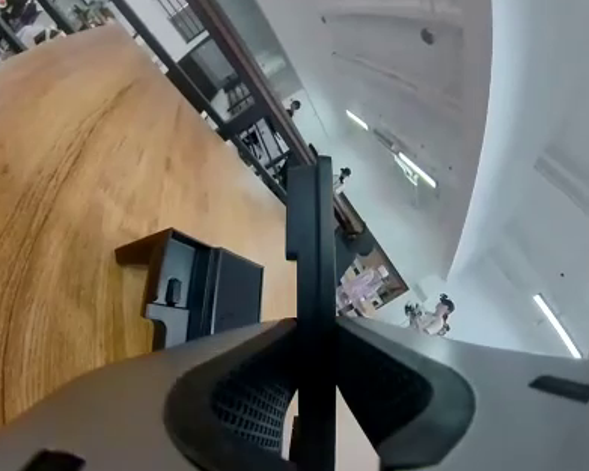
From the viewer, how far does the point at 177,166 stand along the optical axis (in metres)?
0.378

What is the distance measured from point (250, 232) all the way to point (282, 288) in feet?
0.507

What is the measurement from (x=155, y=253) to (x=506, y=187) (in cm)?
324.9

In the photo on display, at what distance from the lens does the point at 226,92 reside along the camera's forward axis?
5.331 meters

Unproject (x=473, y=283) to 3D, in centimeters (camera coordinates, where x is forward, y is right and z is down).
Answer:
(385.8, 362.8, 109.3)

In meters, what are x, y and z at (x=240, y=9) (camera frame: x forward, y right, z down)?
(3.947, -1.487, -5.399)

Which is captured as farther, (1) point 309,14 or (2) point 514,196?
(1) point 309,14

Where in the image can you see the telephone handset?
(308, 230)

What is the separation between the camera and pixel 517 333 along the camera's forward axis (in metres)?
3.068

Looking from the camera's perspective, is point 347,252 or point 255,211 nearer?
point 255,211

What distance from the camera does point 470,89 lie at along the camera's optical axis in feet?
3.311

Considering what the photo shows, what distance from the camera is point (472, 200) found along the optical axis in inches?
70.69

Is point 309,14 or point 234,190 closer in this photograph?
point 234,190

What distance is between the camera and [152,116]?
360 millimetres

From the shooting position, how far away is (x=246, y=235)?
520 mm

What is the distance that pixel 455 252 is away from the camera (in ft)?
8.931

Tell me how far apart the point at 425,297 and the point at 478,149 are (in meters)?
3.815

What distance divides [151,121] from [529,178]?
12.091ft
